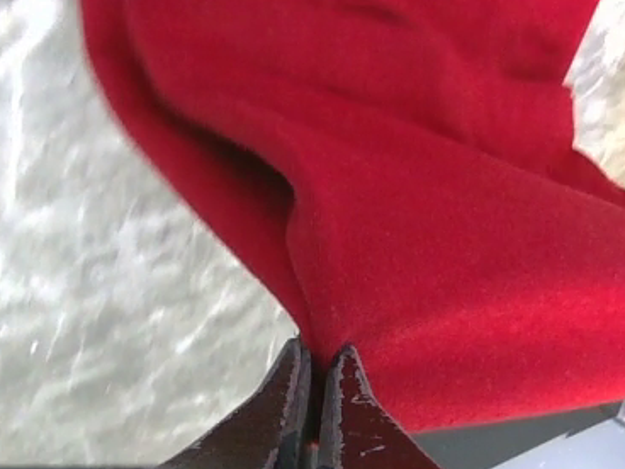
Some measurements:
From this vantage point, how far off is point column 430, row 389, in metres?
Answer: 0.183 m
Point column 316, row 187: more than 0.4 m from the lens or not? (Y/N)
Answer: N
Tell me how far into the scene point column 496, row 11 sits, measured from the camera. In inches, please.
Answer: 12.6 in
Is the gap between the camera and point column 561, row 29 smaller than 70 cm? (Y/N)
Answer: Y
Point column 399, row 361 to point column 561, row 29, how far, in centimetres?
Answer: 24.0 cm
